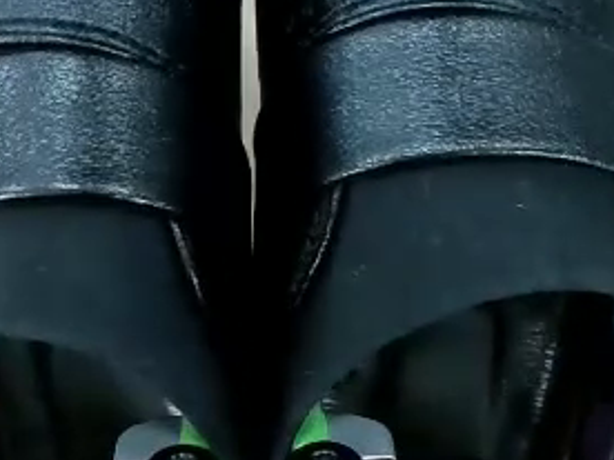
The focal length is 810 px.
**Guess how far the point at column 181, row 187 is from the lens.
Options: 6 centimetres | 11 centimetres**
11 centimetres

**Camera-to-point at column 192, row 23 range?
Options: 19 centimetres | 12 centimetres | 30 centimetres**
12 centimetres

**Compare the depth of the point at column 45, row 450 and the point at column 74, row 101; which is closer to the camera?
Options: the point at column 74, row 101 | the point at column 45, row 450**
the point at column 74, row 101

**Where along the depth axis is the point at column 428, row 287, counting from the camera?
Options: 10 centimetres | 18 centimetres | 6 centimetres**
10 centimetres

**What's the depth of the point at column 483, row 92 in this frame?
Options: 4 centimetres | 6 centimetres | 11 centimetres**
11 centimetres

